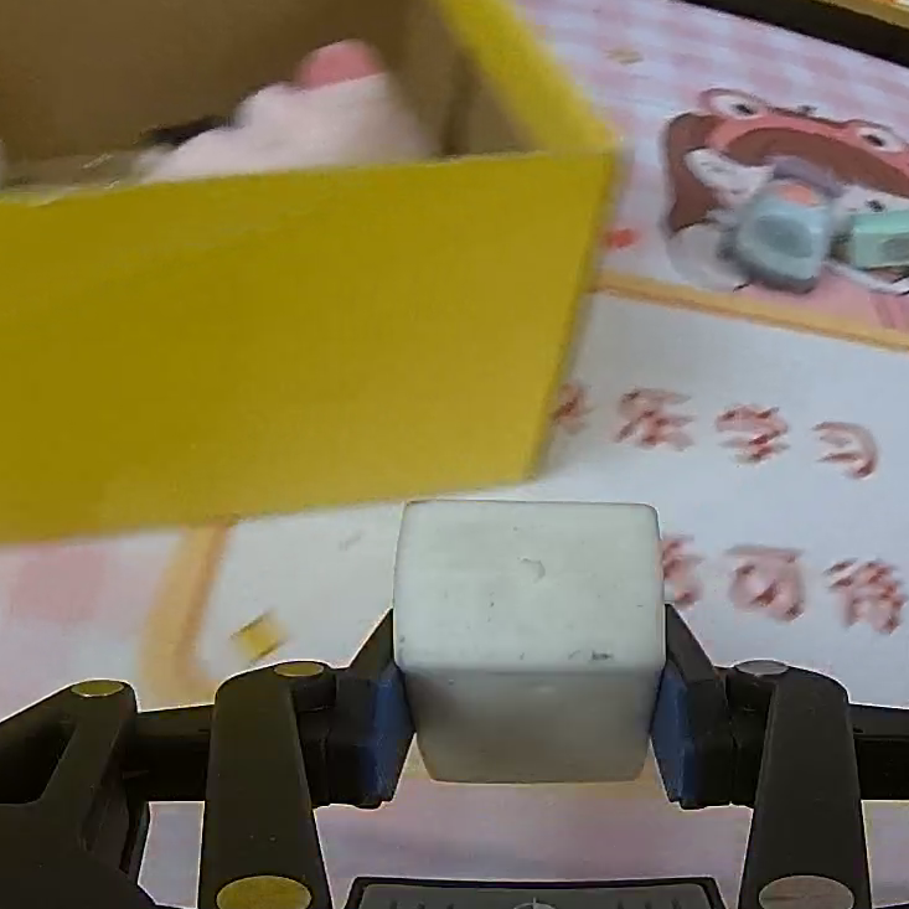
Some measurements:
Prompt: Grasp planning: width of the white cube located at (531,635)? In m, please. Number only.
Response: 0.04

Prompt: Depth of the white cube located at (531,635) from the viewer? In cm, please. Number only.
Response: 12

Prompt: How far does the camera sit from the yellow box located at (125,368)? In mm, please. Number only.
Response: 202

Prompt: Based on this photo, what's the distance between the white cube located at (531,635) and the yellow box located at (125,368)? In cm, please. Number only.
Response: 13

